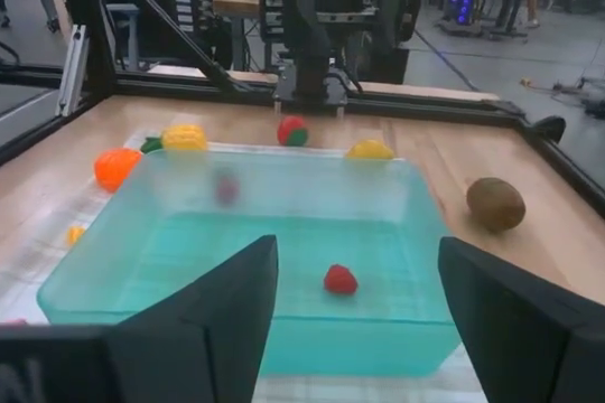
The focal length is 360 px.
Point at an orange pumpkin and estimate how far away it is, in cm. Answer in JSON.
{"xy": [114, 163], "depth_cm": 37.5}
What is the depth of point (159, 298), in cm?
28.3
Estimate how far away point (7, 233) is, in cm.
33.2
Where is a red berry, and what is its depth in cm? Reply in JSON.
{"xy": [338, 281], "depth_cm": 28.9}
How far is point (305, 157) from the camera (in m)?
0.35
